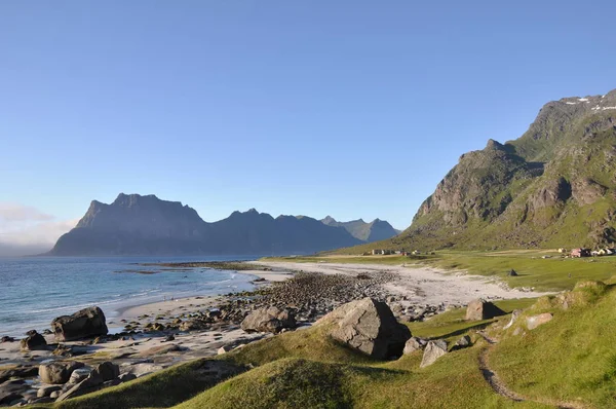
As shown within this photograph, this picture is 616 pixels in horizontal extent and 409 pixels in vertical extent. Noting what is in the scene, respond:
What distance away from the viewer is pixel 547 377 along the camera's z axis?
17.8m

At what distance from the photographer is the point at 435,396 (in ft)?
59.0

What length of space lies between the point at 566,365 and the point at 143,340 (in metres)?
47.1

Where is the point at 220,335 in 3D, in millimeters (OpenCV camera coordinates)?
(-11260, 16791, 51125)

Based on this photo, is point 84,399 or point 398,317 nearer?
point 84,399

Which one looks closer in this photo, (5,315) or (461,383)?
(461,383)

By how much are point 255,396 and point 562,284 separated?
70665 mm

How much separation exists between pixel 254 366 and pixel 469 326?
20.4 meters

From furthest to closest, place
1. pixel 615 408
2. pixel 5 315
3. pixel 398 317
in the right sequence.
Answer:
pixel 5 315
pixel 398 317
pixel 615 408

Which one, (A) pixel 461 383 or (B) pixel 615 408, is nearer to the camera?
(B) pixel 615 408

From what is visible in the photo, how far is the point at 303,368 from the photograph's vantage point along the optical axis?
2223 cm

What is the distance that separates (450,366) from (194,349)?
30299mm

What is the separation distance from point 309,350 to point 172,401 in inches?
486

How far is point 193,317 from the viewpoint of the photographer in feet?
222

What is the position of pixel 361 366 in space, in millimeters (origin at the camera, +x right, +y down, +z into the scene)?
(3216, 9649, 23781)

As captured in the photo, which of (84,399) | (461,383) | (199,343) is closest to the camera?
(461,383)

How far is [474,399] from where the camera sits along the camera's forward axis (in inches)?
676

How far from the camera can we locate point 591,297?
21.9 m

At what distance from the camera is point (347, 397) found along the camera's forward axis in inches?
775

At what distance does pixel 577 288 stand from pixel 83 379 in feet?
112

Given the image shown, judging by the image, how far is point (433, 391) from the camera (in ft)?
60.6

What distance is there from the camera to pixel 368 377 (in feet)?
69.9

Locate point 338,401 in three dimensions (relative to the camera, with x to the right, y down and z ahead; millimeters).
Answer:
(1475, 9573, 19406)
